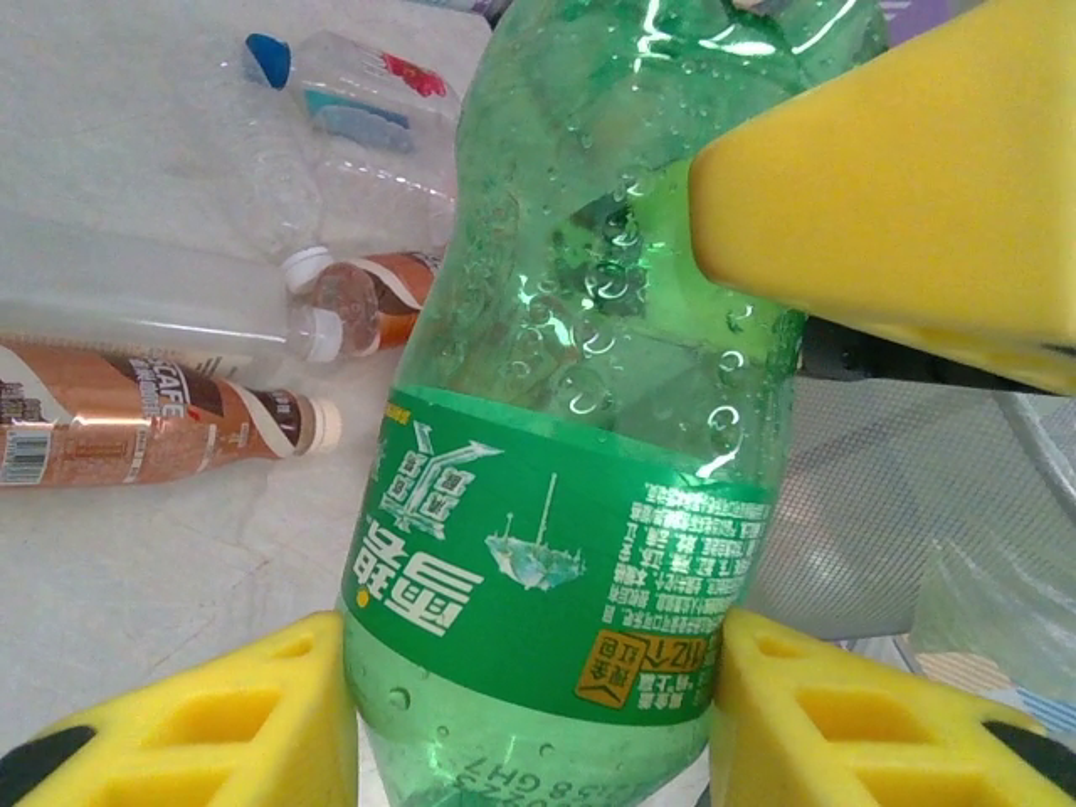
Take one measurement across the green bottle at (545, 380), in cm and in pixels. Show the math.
Actual span ~ 5.4 cm
Endpoints: (407, 345), (786, 443)
Span in pixels = sqrt((786 - 407)**2 + (443 - 345)**2) = 391 px
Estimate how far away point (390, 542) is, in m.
0.084
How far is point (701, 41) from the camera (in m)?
0.082
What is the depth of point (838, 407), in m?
0.342
